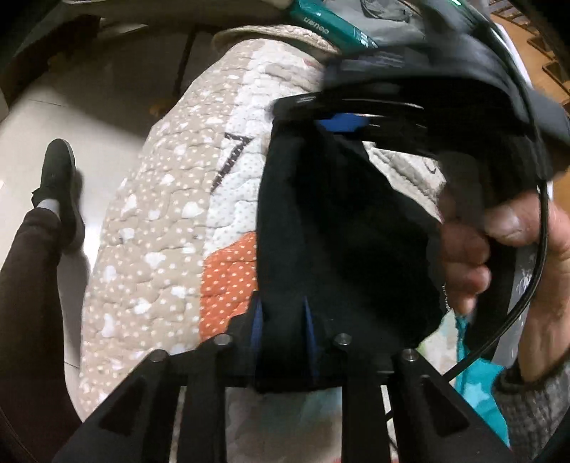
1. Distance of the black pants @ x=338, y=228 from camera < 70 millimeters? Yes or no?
no
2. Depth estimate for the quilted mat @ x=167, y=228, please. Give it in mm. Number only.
129
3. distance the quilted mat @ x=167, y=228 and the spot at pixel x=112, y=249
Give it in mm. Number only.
50
